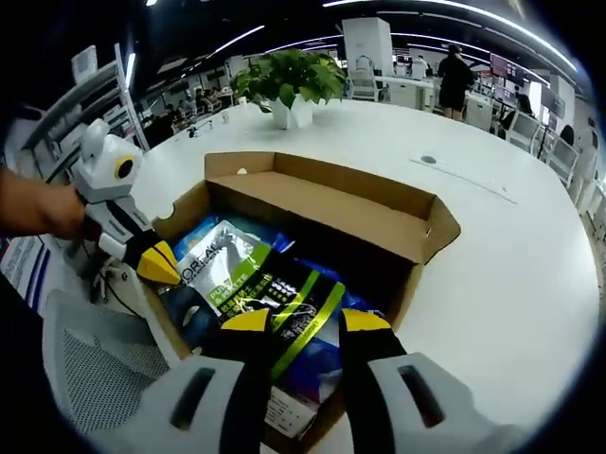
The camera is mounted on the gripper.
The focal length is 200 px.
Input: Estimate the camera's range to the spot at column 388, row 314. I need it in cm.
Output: 13.0 centimeters
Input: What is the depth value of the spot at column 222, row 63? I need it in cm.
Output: 450.7 centimeters
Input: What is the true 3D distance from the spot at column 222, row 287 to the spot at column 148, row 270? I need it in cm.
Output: 8.2 centimeters
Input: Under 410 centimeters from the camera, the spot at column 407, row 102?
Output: yes
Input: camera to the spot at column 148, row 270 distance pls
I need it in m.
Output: 0.146 meters
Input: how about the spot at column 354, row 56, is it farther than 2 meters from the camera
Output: yes
